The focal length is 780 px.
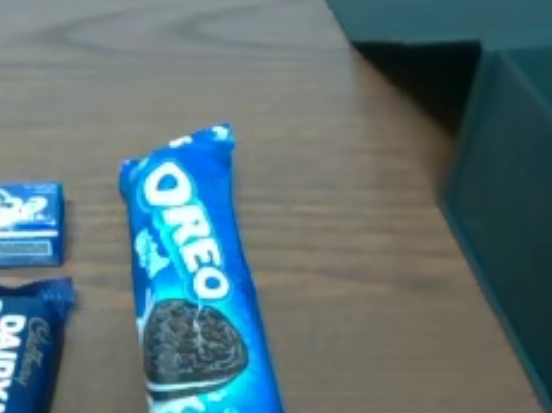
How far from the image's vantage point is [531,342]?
31.3 cm

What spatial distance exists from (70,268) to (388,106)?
0.210 m

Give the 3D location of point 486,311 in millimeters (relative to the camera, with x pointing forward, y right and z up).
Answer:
(335, 82, -43)

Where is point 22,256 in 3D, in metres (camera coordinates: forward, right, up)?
(0.322, -0.109, -0.021)

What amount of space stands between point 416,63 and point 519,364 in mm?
227

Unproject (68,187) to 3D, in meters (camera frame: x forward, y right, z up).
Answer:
(0.376, -0.103, 0.010)

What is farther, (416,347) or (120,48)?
(120,48)

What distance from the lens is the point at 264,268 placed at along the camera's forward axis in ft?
1.125

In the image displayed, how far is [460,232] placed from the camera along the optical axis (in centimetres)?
37.0

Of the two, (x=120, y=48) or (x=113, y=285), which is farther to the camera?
(x=120, y=48)

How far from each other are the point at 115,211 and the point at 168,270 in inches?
3.84

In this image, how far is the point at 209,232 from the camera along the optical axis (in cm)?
29.4

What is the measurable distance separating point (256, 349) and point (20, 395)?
3.26 inches

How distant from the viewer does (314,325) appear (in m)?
0.319

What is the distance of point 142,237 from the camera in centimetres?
29.8

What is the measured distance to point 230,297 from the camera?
10.46 inches

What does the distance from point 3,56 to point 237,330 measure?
30.9 centimetres

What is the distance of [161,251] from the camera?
0.285 meters

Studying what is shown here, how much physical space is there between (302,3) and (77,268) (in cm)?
29.6

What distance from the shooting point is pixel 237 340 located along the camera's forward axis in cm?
25.0
